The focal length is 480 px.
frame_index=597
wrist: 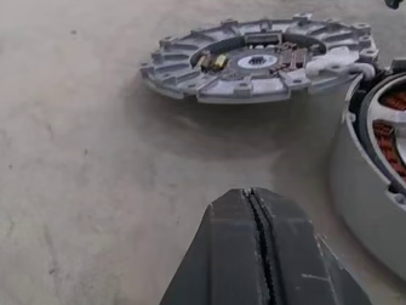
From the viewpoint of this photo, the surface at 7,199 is 127 millimetres away.
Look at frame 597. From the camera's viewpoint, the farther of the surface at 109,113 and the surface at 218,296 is the surface at 109,113.
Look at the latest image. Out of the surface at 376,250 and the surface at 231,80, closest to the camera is the surface at 376,250.
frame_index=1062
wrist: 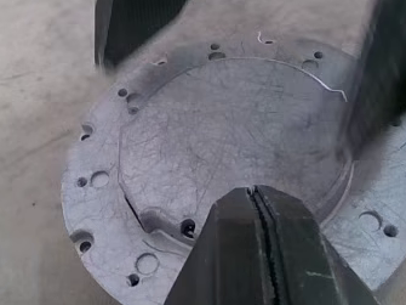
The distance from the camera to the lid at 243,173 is 120 millimetres.
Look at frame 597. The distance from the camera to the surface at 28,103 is 158 millimetres.
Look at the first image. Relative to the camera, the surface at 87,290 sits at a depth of 108 millimetres.
